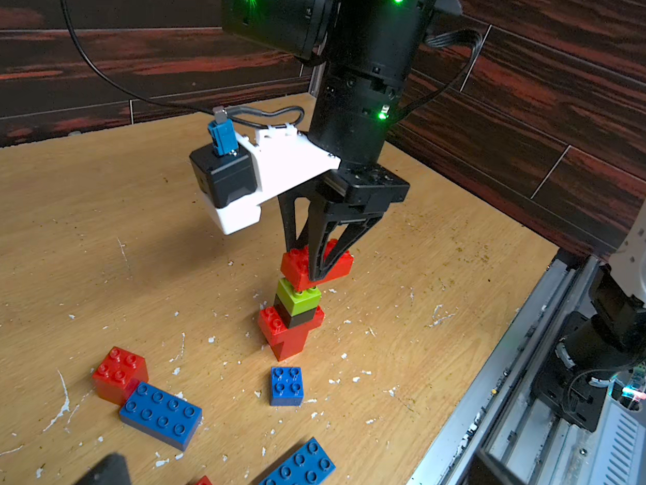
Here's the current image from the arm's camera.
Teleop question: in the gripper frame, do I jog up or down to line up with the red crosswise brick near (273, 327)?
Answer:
Go down.
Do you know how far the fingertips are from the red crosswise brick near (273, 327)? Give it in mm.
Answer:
Around 246 mm, I'd say.
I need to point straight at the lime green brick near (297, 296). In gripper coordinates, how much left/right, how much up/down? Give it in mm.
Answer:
Shift 8 mm to the right and 76 mm down.
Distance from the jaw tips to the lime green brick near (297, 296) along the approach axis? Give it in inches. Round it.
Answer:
About 8 in.
